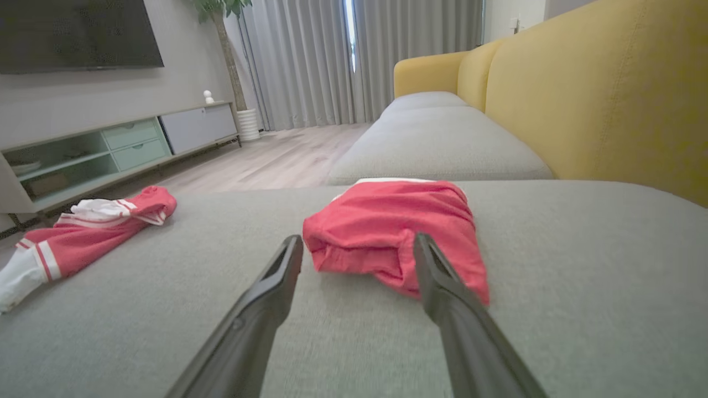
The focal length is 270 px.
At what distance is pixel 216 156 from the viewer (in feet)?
9.26

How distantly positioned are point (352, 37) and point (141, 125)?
2563 mm

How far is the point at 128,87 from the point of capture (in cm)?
221.5

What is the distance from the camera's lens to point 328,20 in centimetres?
328.1

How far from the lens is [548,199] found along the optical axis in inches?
14.53

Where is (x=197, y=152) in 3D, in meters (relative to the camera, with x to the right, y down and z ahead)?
(-1.784, -0.778, 3.064)

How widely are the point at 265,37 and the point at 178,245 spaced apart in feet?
13.43

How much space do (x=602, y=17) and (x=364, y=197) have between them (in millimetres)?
635

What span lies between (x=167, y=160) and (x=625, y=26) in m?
2.67

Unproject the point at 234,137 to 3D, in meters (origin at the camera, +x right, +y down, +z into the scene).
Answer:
(-1.445, -1.016, 3.274)

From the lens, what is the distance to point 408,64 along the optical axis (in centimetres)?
257.9

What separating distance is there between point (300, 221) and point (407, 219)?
0.574ft

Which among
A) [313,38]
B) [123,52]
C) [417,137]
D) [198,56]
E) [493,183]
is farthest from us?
[313,38]

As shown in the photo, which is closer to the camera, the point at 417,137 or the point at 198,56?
the point at 417,137

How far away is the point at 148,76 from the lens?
7.786 feet

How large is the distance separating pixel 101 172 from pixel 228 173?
84.9cm

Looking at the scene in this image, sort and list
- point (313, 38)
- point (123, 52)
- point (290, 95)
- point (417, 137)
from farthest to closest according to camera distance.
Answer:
point (290, 95) → point (313, 38) → point (123, 52) → point (417, 137)

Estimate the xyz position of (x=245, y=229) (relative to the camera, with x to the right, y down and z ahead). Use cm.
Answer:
(-14.9, 1.2, 37.3)

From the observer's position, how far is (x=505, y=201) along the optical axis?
37.2 cm

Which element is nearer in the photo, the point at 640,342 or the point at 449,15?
the point at 640,342

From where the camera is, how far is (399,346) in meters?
0.20

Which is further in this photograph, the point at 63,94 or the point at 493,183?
the point at 63,94

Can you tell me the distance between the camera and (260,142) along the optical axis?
10.653 feet
